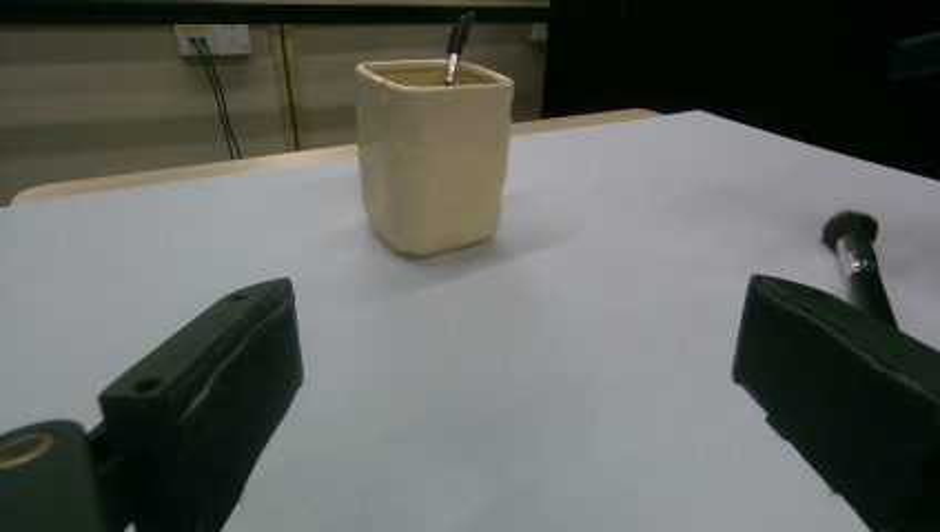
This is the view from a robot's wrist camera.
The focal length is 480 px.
Q1. What's the physical length of the cup at (437, 156)?
A: 35.8 centimeters
B: 58.3 centimeters
C: 13.4 centimeters
D: 21.9 centimeters
A1. C

Q2. How wide should I open the fingers to get around the cup at (437, 156)?
A: 9.4 centimeters
B: 16.8 centimeters
C: 30.2 centimeters
D: 5.2 centimeters
A2. A

Q3. How far is the cup at (437, 156) away from the brush at (856, 260)?
A: 46.3 centimeters
B: 28.7 centimeters
C: 74.8 centimeters
A3. B

Q4. I need to know which of the brush at (856, 260) and the cup at (437, 156) is farther from the camera.
A: the brush
B: the cup
A4. A

